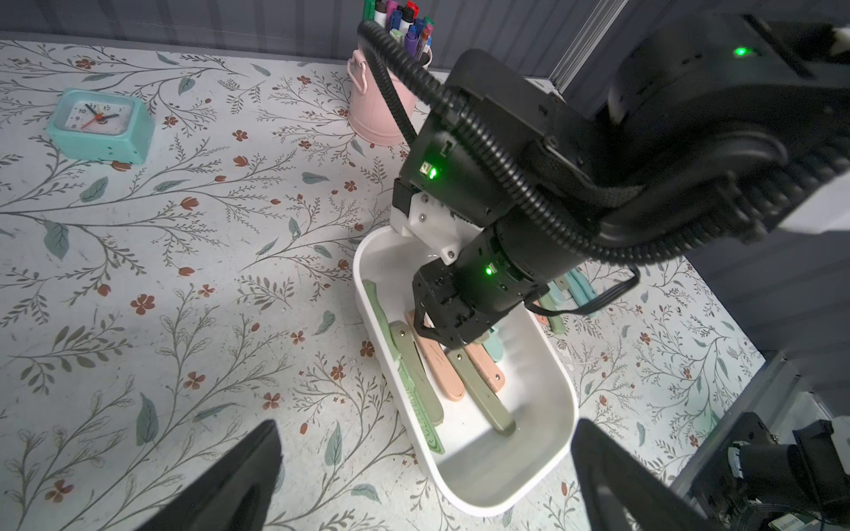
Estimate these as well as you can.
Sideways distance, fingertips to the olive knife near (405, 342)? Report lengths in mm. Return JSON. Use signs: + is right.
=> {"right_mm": -19}
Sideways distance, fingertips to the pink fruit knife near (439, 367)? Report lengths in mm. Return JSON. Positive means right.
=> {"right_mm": 16}
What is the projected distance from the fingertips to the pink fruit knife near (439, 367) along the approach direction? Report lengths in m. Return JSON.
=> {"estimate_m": 0.170}
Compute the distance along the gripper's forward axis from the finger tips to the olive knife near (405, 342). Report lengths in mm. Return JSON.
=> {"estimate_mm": 181}
